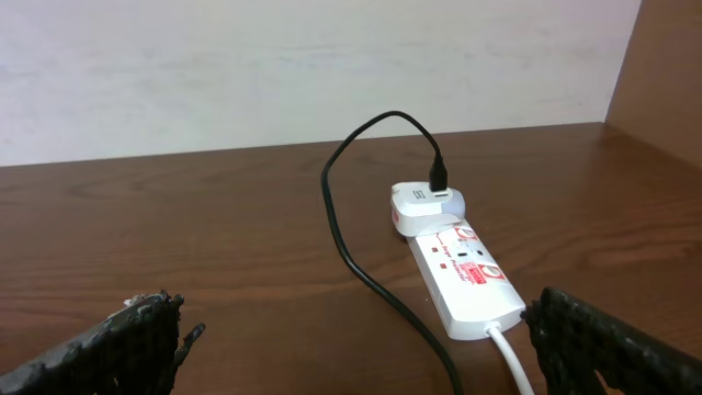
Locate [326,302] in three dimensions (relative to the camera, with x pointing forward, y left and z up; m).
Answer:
(0.317, 0.019, -0.095)

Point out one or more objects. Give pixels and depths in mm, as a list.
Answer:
- socket [465,273]: 305 mm

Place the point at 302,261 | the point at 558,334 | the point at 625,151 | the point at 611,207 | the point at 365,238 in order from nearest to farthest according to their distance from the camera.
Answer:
the point at 558,334 → the point at 302,261 → the point at 365,238 → the point at 611,207 → the point at 625,151

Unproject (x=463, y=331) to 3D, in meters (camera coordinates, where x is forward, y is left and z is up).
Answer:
(0.274, -0.089, -0.105)

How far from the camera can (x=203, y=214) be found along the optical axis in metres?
0.447

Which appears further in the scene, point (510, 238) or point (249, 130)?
point (249, 130)

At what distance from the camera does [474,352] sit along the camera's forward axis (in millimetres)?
268

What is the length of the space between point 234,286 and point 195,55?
0.375m

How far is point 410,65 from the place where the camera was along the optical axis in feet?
1.887

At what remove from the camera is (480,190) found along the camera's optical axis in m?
0.474

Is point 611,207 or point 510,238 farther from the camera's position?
point 611,207

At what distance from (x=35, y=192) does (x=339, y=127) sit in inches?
18.40

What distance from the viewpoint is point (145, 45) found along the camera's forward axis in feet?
1.698

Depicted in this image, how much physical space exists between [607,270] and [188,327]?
38.9 cm

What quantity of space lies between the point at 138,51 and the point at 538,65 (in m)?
0.635

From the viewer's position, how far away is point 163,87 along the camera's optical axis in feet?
1.803

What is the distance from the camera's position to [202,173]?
0.543 meters

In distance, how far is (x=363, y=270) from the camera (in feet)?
1.147
